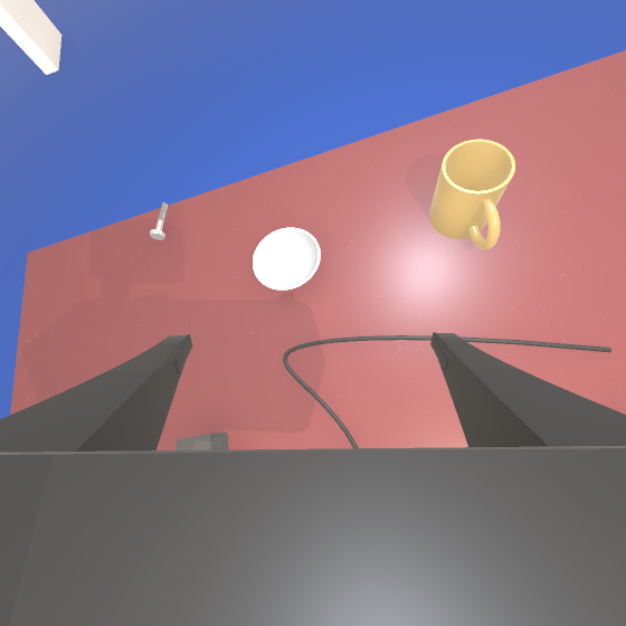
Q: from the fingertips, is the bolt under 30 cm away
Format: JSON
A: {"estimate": false}
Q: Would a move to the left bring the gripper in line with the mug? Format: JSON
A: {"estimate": false}
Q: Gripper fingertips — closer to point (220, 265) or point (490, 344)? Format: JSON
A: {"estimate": "point (490, 344)"}
